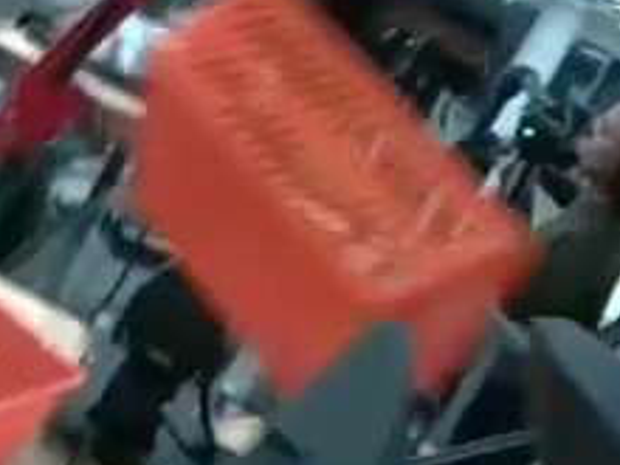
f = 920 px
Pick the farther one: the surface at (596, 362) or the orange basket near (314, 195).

orange basket near (314, 195)

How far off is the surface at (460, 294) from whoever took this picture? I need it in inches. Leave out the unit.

10.9

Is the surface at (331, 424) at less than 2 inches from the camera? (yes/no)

no

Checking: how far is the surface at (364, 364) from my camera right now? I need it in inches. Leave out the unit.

3.5

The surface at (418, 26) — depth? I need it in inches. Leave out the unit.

15.3

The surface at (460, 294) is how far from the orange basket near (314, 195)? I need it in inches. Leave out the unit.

2.1

